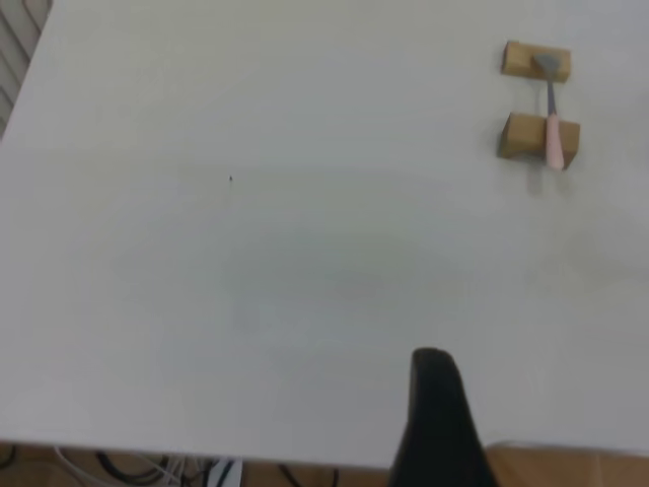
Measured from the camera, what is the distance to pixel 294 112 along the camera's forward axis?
60.3 centimetres

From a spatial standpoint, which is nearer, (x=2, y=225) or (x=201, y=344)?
(x=201, y=344)

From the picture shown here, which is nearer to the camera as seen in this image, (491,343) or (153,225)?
(491,343)

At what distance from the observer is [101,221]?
0.547m

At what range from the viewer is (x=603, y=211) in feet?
1.803

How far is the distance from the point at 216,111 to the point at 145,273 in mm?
180

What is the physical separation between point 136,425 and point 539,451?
0.299 meters

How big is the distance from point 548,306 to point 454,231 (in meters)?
0.098

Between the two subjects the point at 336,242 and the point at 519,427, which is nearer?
the point at 519,427

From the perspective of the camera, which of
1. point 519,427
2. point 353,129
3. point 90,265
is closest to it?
point 519,427

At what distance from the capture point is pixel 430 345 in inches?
19.42

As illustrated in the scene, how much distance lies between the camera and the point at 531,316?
504 mm

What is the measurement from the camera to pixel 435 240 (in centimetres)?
53.7

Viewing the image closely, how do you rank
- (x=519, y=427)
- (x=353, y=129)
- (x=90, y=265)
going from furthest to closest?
(x=353, y=129), (x=90, y=265), (x=519, y=427)

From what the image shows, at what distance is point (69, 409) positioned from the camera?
0.472 m

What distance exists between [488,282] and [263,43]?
13.34 inches

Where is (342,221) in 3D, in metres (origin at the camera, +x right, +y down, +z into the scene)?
(0.010, -0.026, 0.546)

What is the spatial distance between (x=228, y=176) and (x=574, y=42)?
1.249 ft

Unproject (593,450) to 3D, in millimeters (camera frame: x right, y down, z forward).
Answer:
(191, 146, 456)

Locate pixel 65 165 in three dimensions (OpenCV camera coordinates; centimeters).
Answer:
(-24.4, -7.8, 57.5)

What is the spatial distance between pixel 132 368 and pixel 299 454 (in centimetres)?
14.6

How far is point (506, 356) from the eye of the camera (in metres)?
0.489

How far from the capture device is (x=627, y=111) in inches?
23.67
